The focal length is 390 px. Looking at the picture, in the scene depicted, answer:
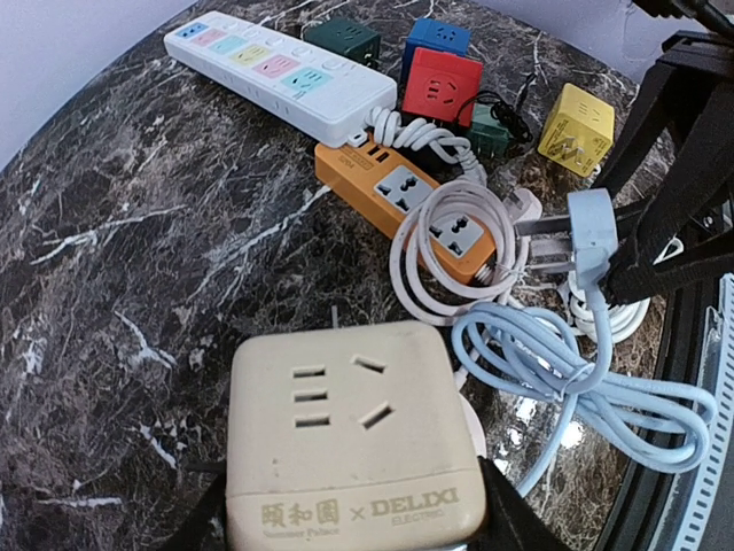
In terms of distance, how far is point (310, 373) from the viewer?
0.089 m

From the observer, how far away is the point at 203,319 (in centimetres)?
27.2

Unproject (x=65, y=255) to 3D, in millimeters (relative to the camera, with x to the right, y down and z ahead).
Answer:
(-261, -19, 287)

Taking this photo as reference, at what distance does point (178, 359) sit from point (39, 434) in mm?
144

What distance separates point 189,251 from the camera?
29.3 centimetres

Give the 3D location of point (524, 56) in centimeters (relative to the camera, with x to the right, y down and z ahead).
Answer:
(21.9, -28.7, 42.8)

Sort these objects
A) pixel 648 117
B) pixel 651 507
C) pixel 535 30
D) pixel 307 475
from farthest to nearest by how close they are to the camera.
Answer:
pixel 535 30 > pixel 651 507 > pixel 648 117 > pixel 307 475

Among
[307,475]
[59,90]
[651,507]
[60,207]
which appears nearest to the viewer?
[307,475]

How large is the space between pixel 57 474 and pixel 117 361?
10.8cm

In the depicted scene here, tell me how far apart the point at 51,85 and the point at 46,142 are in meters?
0.093

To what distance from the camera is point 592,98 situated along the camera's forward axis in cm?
31.5

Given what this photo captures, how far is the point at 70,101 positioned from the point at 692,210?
1.895 ft

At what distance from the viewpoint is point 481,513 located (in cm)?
6.7

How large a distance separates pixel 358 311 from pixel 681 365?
0.301 m

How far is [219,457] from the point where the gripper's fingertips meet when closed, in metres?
0.182

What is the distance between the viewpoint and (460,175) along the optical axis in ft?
1.082

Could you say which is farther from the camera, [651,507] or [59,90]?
[59,90]

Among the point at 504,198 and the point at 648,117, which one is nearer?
the point at 648,117

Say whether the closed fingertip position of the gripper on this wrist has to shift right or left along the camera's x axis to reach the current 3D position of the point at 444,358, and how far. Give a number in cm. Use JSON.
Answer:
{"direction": "right", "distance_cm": 1.9}

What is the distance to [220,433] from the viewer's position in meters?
0.240

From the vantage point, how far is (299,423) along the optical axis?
8.0 cm

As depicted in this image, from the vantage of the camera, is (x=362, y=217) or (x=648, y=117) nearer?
(x=648, y=117)

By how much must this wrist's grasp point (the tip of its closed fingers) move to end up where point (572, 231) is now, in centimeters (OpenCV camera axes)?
(6.8, -6.9, 2.2)

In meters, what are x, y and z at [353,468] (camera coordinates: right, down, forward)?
(-0.001, 0.038, 0.073)

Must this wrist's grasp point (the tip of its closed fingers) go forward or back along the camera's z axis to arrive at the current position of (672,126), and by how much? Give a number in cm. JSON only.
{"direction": "forward", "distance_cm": 2.0}

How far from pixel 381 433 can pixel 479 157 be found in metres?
0.322

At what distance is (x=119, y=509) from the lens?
21.0 cm
